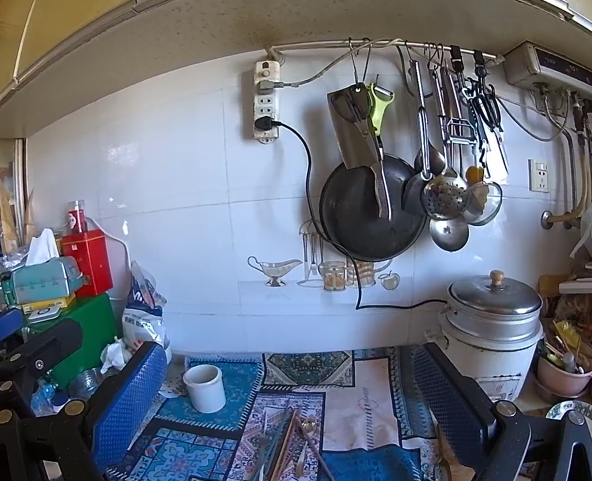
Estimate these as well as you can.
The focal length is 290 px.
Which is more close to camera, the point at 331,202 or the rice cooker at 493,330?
the rice cooker at 493,330
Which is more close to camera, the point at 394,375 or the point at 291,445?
the point at 291,445
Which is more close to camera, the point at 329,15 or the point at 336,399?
the point at 329,15
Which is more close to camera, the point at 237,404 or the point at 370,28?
the point at 370,28
